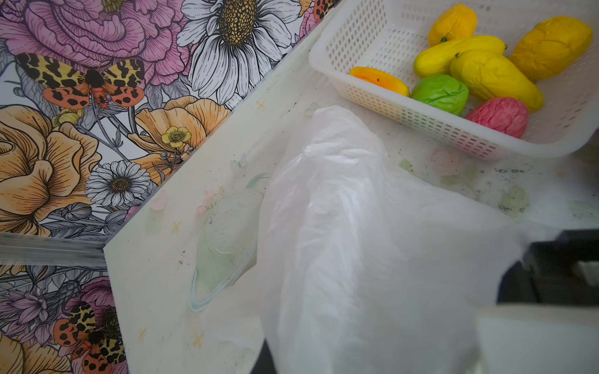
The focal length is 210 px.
Operator: Estimate the camera's range to the point at <316, 75>. Roughly is fine.
Robot: approximately 486 mm
Operator: Tell me how far into the scene the point at <133, 192> sits, measured from the camera. Roughly is fine.
Robot: approximately 540 mm
Operator: Distance from camera to the point at <225, 211>: does it exceed 700 mm? Return a boolean.
Robot: false
Operator: how far apart the point at <316, 75> and the point at <114, 122>
Roughly is fine.
Robot: approximately 435 mm
Operator: Find the depth of the point at <55, 69>. Roughly is fine.
Robot: approximately 332 mm
Operator: Is the point at <114, 122> less than 600 mm away from where the picture was taken? Return a boolean.
Robot: true
Operator: How far is the point at <233, 100> from me, looking through this camera? Roughly is fine.
Robot: approximately 555 mm
